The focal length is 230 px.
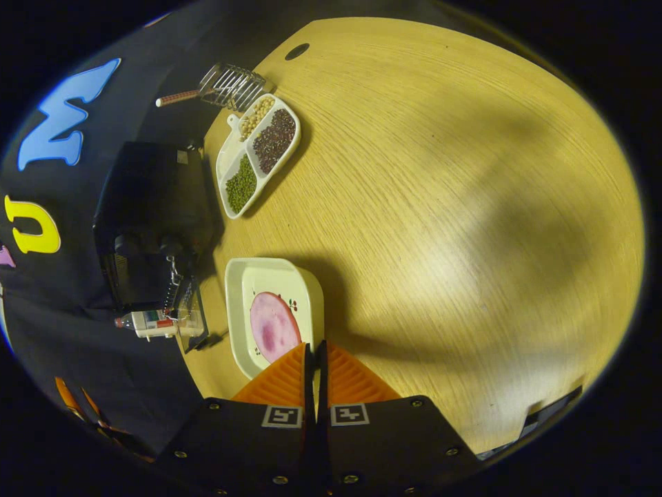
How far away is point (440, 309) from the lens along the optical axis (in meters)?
0.115

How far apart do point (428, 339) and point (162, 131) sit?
60.0 cm

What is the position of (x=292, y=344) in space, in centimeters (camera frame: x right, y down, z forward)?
(-2.9, 8.7, 15.8)

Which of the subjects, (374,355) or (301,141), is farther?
(301,141)

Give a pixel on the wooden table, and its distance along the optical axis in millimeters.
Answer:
(455, 207), 111 millimeters

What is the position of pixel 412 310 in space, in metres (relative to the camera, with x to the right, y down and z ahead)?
(0.052, 0.044, 0.127)

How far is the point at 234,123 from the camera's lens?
255mm

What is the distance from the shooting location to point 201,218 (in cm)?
26.9

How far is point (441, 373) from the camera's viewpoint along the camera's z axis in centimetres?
10.8

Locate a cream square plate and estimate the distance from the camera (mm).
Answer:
[272,276], 184 mm

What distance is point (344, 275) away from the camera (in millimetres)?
161

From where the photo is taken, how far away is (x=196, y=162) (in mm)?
332

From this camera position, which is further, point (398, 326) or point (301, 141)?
point (301, 141)

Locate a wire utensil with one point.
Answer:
[232,86]

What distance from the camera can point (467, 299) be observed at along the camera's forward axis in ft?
0.344

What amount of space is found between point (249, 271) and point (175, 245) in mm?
130

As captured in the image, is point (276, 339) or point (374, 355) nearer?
point (374, 355)

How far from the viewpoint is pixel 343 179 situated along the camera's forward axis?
0.161 m

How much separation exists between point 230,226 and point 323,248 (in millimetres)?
175

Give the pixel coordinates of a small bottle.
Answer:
(152,323)

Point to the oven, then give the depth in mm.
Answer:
(152, 200), 222 mm
